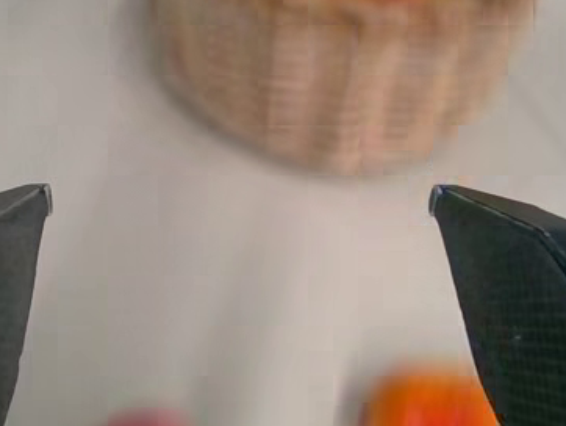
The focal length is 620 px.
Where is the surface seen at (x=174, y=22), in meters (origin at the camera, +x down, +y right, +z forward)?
(-0.091, -0.052, 0.284)

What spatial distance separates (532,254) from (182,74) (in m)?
0.247

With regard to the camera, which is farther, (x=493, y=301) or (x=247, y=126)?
(x=247, y=126)

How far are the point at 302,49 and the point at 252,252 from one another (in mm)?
96

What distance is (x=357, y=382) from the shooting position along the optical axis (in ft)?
0.853

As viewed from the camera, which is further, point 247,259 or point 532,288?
point 247,259

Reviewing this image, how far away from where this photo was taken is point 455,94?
0.929 feet

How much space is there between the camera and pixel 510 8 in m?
0.247

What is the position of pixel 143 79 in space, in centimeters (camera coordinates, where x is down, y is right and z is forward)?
(-7.6, -7.9, 33.8)

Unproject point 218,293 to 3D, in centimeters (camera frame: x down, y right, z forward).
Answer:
(3.5, -2.9, 27.3)

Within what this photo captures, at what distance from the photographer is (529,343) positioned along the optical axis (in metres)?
0.080

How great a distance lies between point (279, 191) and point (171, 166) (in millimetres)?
55

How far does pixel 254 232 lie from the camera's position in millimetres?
294

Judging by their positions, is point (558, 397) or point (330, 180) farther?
point (330, 180)

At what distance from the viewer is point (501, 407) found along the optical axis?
0.288 feet

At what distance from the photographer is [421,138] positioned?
11.97 inches

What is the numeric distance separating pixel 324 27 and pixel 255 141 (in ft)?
0.256

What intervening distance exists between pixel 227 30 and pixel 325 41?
0.044 metres

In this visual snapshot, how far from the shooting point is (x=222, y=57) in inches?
10.60

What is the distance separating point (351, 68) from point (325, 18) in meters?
0.026

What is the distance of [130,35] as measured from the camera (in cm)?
35.7
